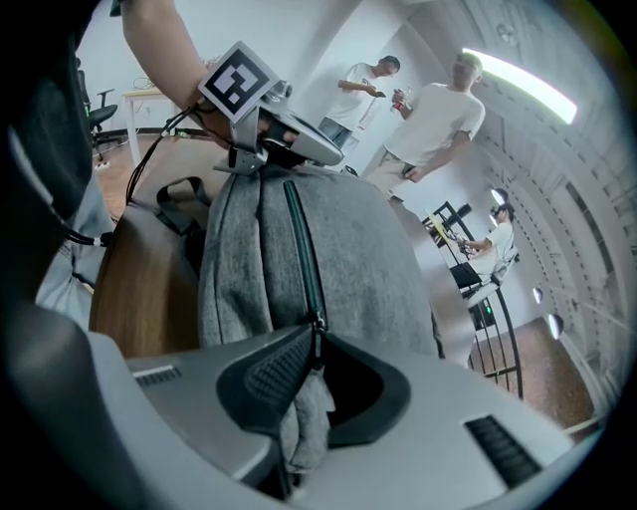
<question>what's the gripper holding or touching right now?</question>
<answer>The black fingers are at the zipper pull on the front of a grey backpack.</answer>
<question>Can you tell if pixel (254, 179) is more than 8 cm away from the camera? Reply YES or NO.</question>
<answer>YES</answer>
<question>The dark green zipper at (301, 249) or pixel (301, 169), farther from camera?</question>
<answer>pixel (301, 169)</answer>
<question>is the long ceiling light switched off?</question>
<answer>no, it's on</answer>
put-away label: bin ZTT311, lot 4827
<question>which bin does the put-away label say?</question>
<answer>ZTT311</answer>
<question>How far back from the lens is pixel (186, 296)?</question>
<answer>15.0 cm</answer>
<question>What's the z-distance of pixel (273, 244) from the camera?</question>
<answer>13.4 cm</answer>
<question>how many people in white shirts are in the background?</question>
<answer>three</answer>
